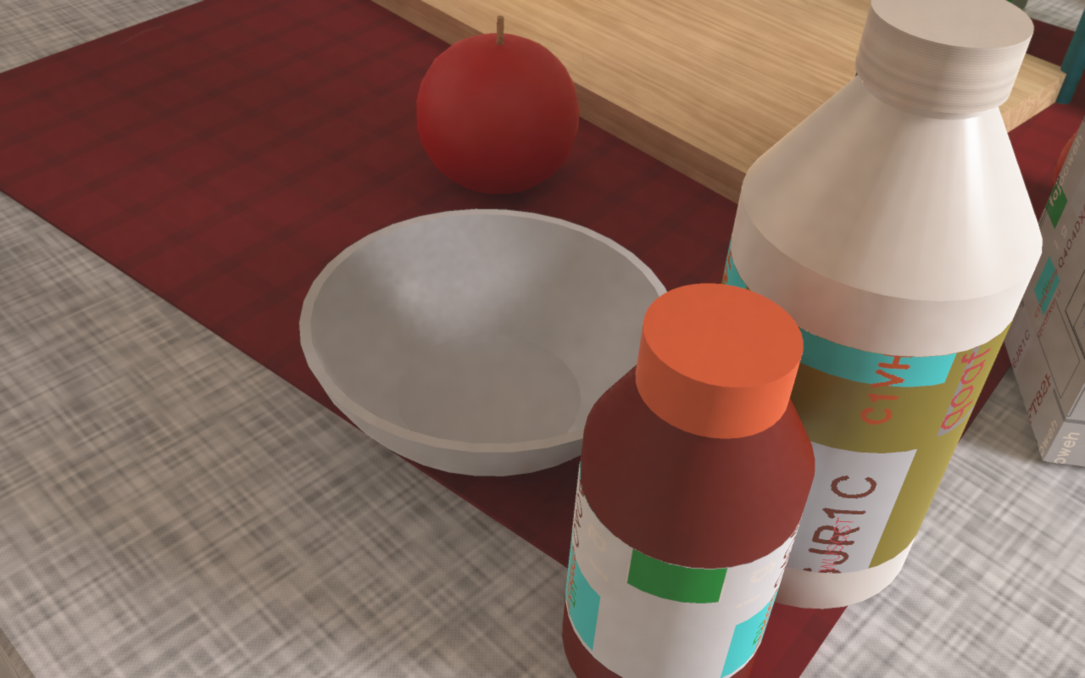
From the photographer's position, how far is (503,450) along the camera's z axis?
0.851 feet

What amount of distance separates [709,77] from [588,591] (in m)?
0.295

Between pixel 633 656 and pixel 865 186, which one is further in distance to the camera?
pixel 633 656

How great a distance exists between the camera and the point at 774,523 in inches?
7.97

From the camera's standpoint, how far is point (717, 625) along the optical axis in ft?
0.721

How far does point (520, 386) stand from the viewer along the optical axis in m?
0.322

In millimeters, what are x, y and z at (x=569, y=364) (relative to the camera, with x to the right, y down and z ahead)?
(8, 8, 331)

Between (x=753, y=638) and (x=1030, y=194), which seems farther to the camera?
(x=1030, y=194)

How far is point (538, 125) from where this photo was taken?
1.231ft

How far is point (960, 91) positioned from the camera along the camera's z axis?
19.4 cm

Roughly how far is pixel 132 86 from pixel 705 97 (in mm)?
248

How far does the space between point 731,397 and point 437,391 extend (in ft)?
0.481

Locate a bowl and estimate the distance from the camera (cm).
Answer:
(476, 336), 33.9 cm

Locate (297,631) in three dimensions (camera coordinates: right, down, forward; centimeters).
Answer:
(-6.0, 7.2, 26.0)

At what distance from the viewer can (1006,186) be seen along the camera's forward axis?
0.208m

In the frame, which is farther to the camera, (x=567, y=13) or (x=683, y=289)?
(x=567, y=13)

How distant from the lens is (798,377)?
0.226m

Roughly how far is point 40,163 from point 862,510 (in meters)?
0.333
